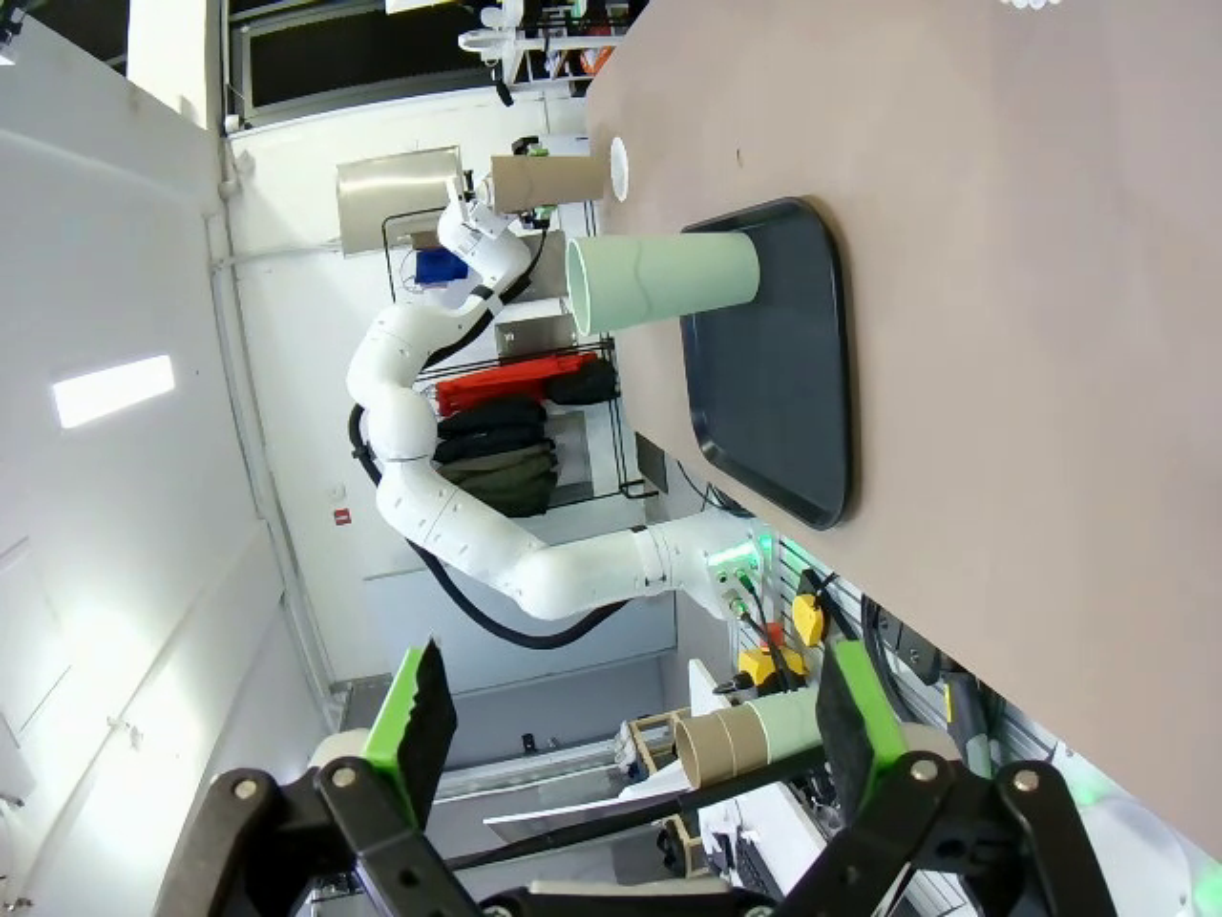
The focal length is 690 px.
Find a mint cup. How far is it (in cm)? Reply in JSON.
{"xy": [631, 281], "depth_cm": 54.5}
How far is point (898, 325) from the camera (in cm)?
40.8
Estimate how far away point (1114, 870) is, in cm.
35.1
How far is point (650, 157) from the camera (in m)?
0.80
